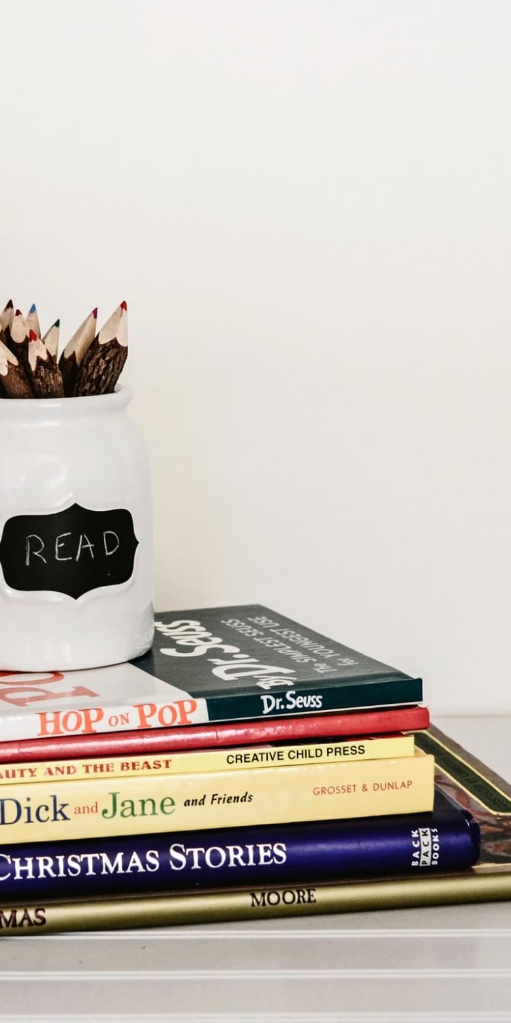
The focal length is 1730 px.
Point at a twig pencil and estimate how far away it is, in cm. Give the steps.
Location: (104, 356)
Opposite edges: (88, 394), (126, 304)
Apparent span = sqrt((126 - 88)^2 + (394 - 304)^2) = 98 px
Actual span ≈ 5.9 cm
Depth = focal length * actual span / apparent span = 1730 * 5.9 / 98 = 104.2 cm
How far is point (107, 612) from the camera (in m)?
1.046
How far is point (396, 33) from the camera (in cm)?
128.3
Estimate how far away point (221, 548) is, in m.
1.330
